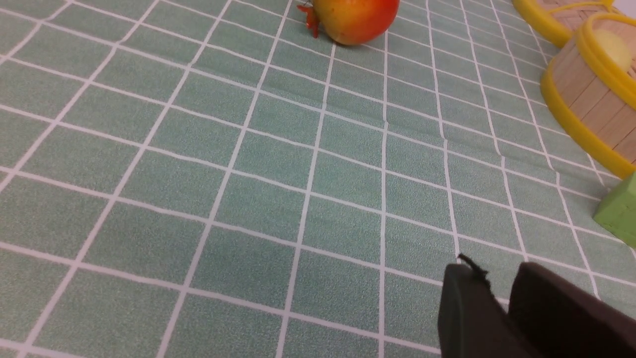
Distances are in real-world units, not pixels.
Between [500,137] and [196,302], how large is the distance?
11.43 inches

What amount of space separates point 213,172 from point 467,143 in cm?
20.9

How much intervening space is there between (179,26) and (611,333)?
344 mm

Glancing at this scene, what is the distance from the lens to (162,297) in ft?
0.66

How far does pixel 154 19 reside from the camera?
0.34m

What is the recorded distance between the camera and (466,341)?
78 mm

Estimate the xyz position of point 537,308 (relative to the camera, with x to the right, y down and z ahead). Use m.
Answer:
(0.050, 0.028, 0.104)

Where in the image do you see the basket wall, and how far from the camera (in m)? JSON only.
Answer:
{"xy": [586, 99], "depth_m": 0.406}

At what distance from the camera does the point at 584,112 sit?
40.9 cm

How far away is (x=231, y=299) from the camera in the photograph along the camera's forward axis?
211 millimetres

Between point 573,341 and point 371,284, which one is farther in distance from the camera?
point 371,284

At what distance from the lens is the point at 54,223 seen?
0.688 feet

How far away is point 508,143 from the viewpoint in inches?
14.95

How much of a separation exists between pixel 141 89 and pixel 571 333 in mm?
271

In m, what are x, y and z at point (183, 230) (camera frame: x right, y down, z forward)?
(-0.070, 0.023, 0.228)

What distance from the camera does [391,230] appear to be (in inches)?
10.68

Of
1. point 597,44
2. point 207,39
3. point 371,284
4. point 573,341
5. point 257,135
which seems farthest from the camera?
point 597,44

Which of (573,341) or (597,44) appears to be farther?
(597,44)
